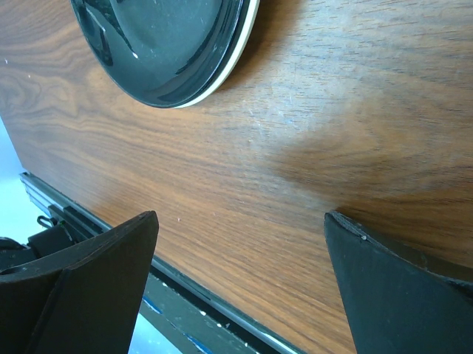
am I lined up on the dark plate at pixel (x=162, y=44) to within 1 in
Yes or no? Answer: no
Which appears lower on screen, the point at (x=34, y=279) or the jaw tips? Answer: the point at (x=34, y=279)
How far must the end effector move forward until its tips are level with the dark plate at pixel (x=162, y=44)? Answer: 3 in
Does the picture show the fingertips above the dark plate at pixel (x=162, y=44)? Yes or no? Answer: no
